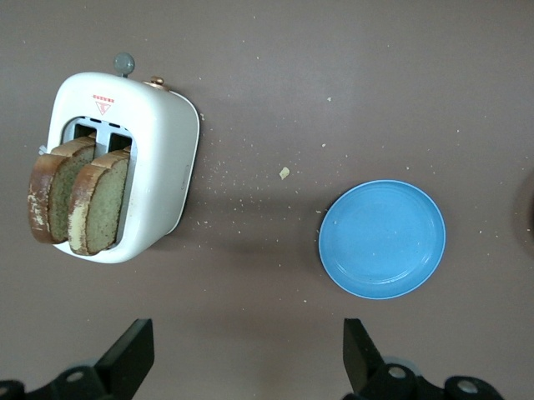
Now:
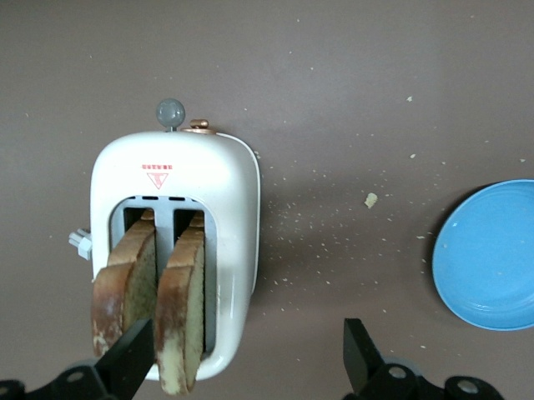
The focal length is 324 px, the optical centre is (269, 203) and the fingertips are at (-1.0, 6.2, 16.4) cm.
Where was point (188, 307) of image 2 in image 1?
[97, 191]
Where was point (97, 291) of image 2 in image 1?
[36, 165]
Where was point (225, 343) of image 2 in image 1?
[129, 238]
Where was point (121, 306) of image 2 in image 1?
[51, 179]
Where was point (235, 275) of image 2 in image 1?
[146, 190]
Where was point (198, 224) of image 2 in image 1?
[130, 150]
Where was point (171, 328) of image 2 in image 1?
[80, 200]
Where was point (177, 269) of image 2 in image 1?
[96, 166]
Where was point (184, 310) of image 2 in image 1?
[92, 191]
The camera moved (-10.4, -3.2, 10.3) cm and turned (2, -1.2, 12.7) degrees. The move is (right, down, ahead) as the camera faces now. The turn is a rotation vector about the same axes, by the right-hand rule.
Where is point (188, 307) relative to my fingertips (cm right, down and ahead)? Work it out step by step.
Match in image 1: (97, 191)
Lens distortion: small
Corrected for the turn = (97, 191) rotated by (-2, 1.2, -12.7) degrees = (108, 239)
Parallax in x = 108 - 188 = -80 px
Pixels from centre = 108 - 269 = -161 px
Depth = (focal length × move right - pixels from centre × move ahead) / parallax = (324 × (-10.4) - (-161) × 10.3) / (-80) = (-3369.6 - (-1658.3)) / (-80) = -1711.3 / (-80) = 21.4 cm
Right of the camera = (x - centre x) × depth / focal length = (188 - 269) × 21.4 / 324 = -5.3 cm
Down from the camera = (y - centre y) × depth / focal length = (307 - 203) × 21.4 / 324 = 6.9 cm
From the fingertips = (right, down, depth) - fingertips = (-5.3, 6.9, 21.4) - (-1.0, 6.2, 16.4) = (-4.3, 0.7, 5.0) cm
Between the fingers? no
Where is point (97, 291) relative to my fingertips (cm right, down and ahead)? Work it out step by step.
Match in image 1: (36, 165)
Lens distortion: small
Corrected for the turn = (36, 165) rotated by (-2, 1.2, -12.7) degrees = (45, 227)
Parallax in y = 227 - 291 = -64 px
Pixels from centre = 227 - 203 = 24 px
Depth = (focal length × move down - pixels from centre × move ahead) / parallax = (324 × (-3.2) - 24 × 10.3) / (-64) = (-1036.8 - 247.2) / (-64) = -1284 / (-64) = 20.1 cm
Right of the camera ≈ -10.8 cm
Down from the camera ≈ 5.5 cm
From the fingertips = (right, down, depth) - fingertips = (-10.8, 5.5, 20.1) - (-1.0, 6.2, 16.4) = (-9.8, -0.7, 3.7) cm
Between the fingers? no
